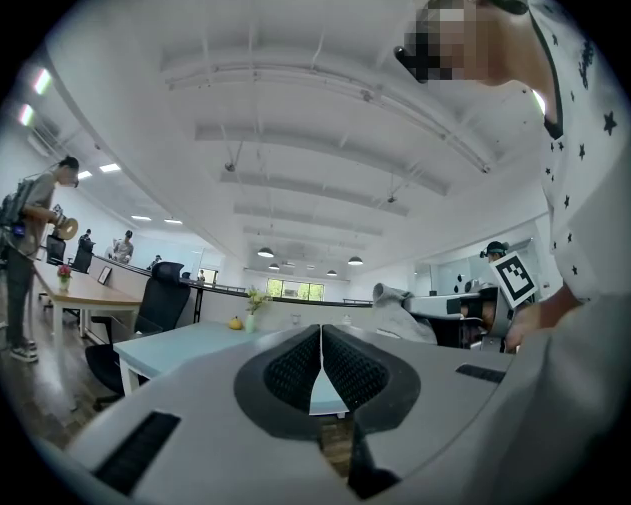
Q: Depth reading at the spot at pixel (x=330, y=214)?
A: 4.82 m.
Q: Please tell me whether the spot at pixel (x=309, y=231) or the spot at pixel (x=347, y=320) is farther from the camera.
A: The spot at pixel (x=309, y=231).
Q: the depth at the spot at pixel (x=235, y=247)?
A: 5.25 m.
Q: Depth to the spot at pixel (x=214, y=265), please.
A: 4.74 m.
Q: From the camera's point of view, which is nearer: the spot at pixel (x=363, y=312) or the spot at pixel (x=188, y=258)?
A: The spot at pixel (x=363, y=312).
Q: how far apart the spot at pixel (x=347, y=320) and the spot at pixel (x=309, y=231)
A: 4.91 m.
